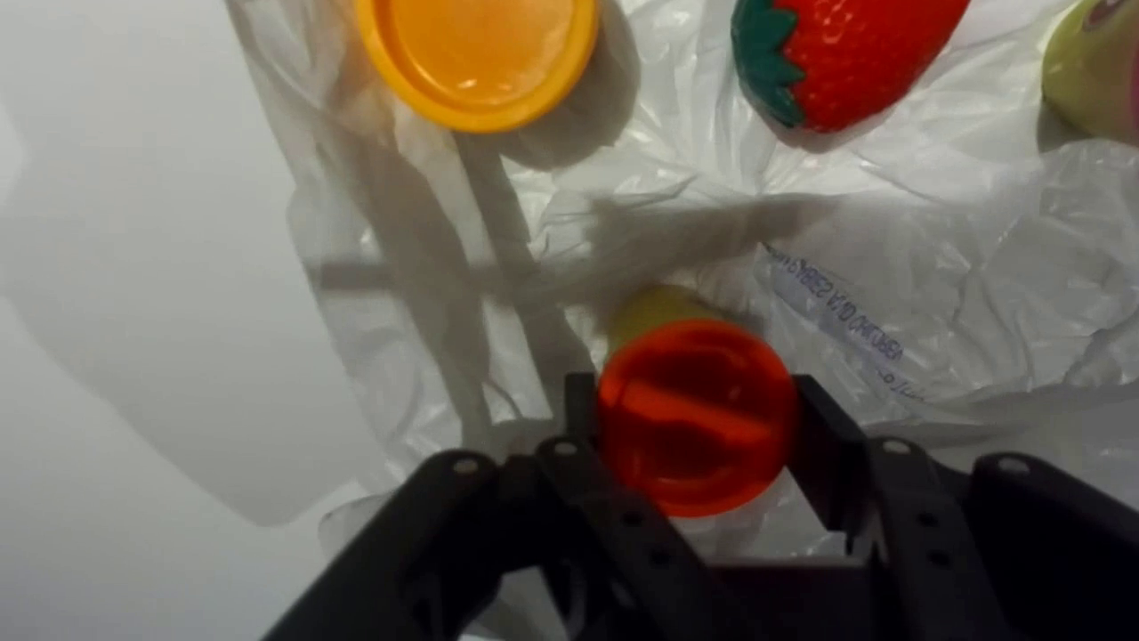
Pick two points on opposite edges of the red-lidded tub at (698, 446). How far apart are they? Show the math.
Actual span: about 4.9 cm
Opposite edges: (608, 349), (778, 476)
Span in the image = sqrt((778 - 608)^2 + (476 - 349)^2) = 212 px
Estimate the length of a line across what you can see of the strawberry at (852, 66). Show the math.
Actual span: about 4.1 cm
Opposite edges: (736, 66), (928, 66)
Span in the image = 928 - 736 = 192 px
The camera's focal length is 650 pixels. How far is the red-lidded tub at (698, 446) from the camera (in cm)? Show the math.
Distance = focal length * actual span / span in the image = 650 * 4.9 / 212 = 15.0 cm
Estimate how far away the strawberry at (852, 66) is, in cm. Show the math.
Distance = focal length * actual span / span in the image = 650 * 4.1 / 192 = 13.9 cm
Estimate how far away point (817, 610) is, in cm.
8.7
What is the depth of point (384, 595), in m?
0.087
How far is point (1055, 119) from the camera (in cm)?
16.7
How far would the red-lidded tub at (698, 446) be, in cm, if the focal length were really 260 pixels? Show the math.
Distance = focal length * actual span / span in the image = 260 * 4.9 / 212 = 6.0 cm
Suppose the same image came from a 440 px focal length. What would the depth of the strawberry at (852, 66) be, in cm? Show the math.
Distance = focal length * actual span / span in the image = 440 * 4.1 / 192 = 9.4 cm
